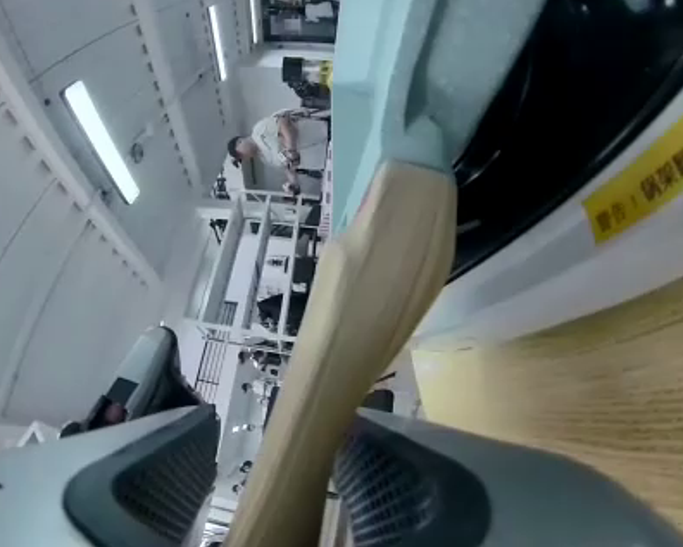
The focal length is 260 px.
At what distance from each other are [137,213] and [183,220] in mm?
1164

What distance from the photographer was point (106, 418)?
126 millimetres

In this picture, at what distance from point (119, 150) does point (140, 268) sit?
1.365 m

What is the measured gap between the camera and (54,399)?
1.213m

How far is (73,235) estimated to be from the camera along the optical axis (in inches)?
57.71

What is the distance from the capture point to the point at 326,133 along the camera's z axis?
2032 millimetres

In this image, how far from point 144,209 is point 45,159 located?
5.002 ft

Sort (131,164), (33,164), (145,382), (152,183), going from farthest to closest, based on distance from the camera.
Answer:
(152,183) → (131,164) → (33,164) → (145,382)

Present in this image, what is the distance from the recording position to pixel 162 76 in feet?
7.444

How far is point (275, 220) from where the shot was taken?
374.0 cm

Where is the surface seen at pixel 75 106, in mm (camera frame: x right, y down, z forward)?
(-1684, -1201, 976)

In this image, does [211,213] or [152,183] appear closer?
[152,183]

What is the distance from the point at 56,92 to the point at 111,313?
2.252 metres

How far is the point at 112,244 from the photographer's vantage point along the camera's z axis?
1.989 m

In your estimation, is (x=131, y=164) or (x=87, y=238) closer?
(x=87, y=238)

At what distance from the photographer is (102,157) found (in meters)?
1.373

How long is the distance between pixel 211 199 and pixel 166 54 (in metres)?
2.189

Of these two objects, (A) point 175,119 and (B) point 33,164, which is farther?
(A) point 175,119

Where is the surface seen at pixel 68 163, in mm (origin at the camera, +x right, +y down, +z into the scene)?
(-1940, -880, 1155)

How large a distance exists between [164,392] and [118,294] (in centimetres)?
307.0

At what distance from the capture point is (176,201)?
3354 millimetres

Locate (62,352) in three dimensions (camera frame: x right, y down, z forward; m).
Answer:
(-2.375, 0.715, 1.372)

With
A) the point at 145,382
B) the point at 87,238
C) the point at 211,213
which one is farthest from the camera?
the point at 211,213
